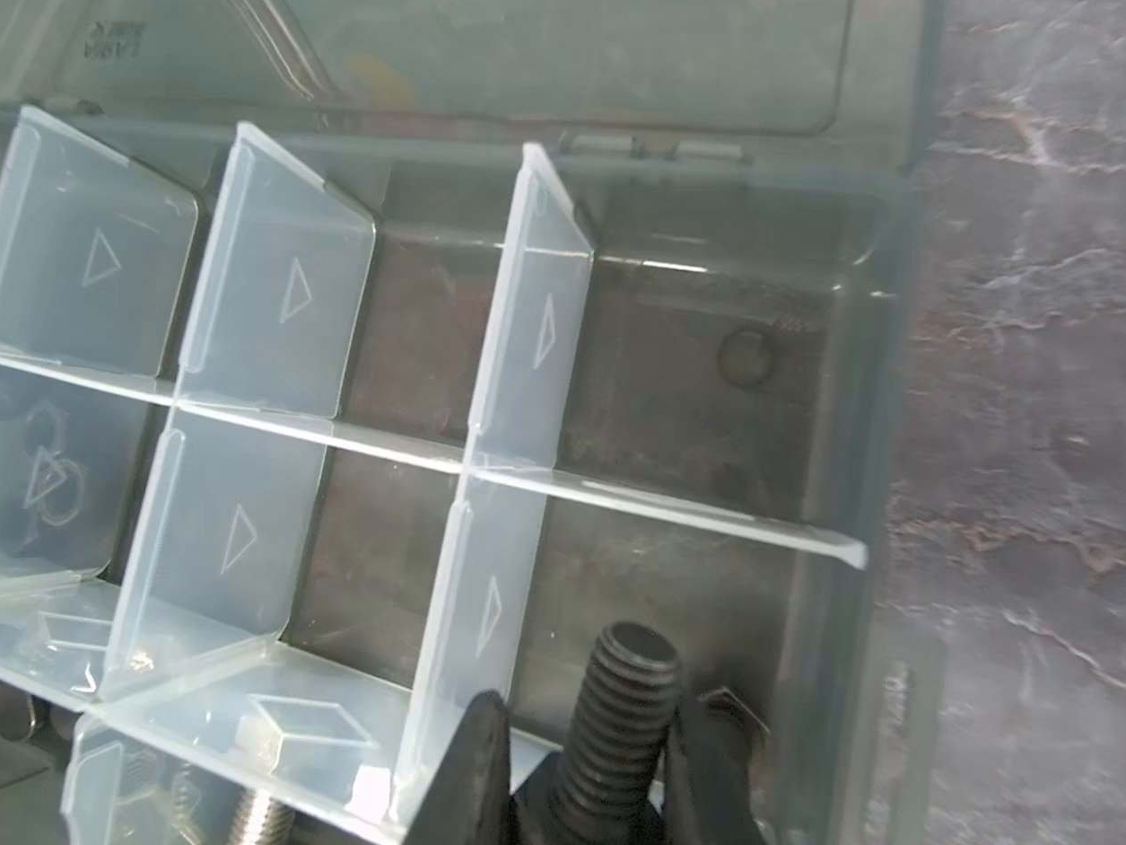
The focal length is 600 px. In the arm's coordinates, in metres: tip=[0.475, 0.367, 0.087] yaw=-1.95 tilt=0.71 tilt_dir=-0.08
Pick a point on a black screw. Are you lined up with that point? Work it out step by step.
Black screw: at (623, 745)
Spot straight below the gripper: (580, 738)
Error right in the image ≈ 0.009 m
Error up in the image ≈ 0.004 m
Image right, in the arm's axes = (cos(yaw), sin(yaw)) = (cos(-1.95), sin(-1.95)) = (-0.370, -0.929)
Image up, in the arm's axes = (-sin(yaw), cos(yaw)) = (0.929, -0.370)
Move = error right × image right + error up × image up = 0.009 × (-0.370, -0.929) + 0.004 × (0.929, -0.370) = (0.000, -0.010) m
New position = tip + move = (0.475, 0.367) + (0.000, -0.010) = (0.475, 0.357) m
Length of the move = √(0.000² + (-0.010)²) = 0.010 m
Lined up (within 0.02 m)? 0.010 < 0.02, so yes
